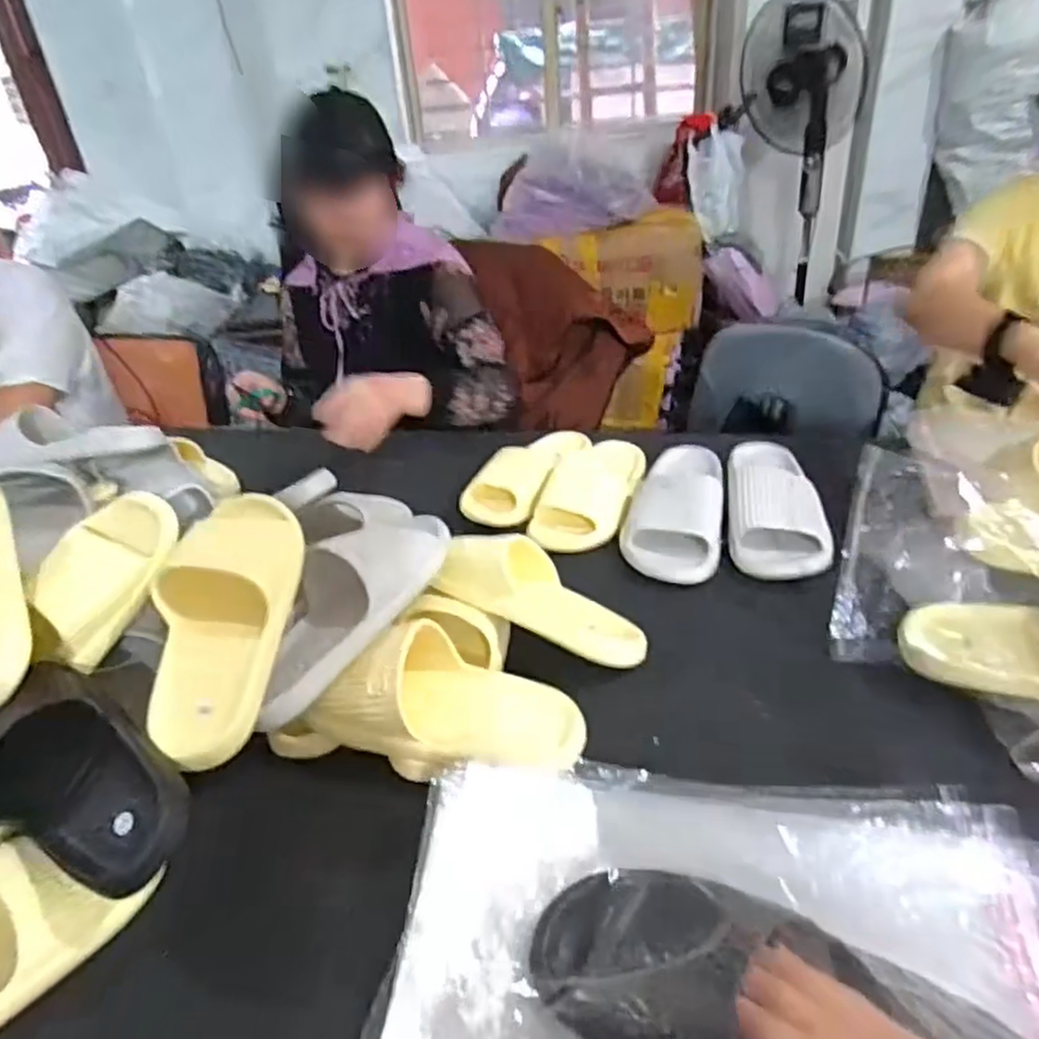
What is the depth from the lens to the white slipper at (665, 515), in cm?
89.8
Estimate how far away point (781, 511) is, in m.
0.828
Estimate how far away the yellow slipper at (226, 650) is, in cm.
60.0
